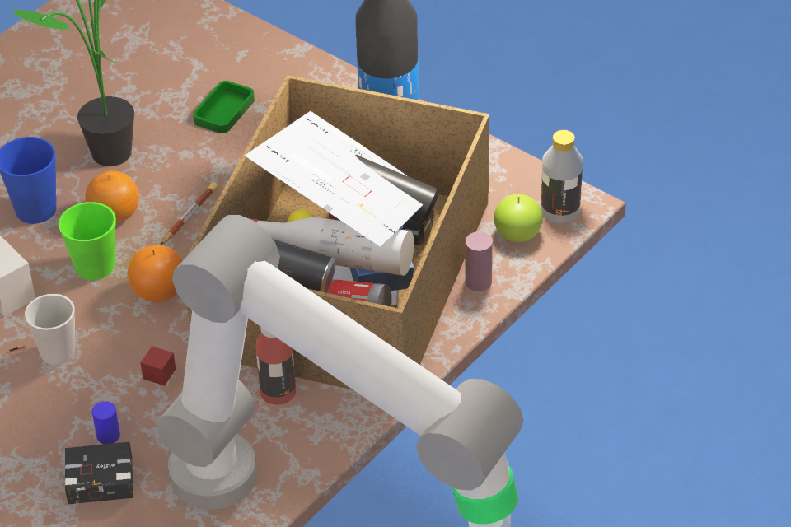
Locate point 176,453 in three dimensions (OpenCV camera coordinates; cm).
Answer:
(-27.2, 23.6, 260.7)

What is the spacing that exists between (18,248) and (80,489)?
48.7 centimetres

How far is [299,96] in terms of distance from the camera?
3.004 meters

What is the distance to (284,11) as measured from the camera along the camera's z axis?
4815 millimetres

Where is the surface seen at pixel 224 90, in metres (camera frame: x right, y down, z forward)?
(-0.263, -0.265, 3.227)

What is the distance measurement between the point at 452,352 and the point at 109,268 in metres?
0.504

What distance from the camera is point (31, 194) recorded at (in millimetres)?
2980

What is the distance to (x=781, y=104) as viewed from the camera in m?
4.551

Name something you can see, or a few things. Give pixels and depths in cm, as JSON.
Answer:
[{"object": "cylinder", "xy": [479, 261], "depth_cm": 287.4}, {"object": "tray", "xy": [223, 106], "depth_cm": 320.0}]

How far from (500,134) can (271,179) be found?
61.35 inches

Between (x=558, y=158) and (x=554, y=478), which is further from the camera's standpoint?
(x=554, y=478)

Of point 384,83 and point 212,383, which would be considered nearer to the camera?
point 212,383

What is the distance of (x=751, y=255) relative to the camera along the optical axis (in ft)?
13.858

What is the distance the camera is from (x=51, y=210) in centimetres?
302.8

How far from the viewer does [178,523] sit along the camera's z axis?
8.653ft

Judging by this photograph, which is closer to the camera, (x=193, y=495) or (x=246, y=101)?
(x=193, y=495)

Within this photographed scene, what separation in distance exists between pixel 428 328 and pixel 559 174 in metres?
0.304

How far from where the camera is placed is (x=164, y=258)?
113.02 inches
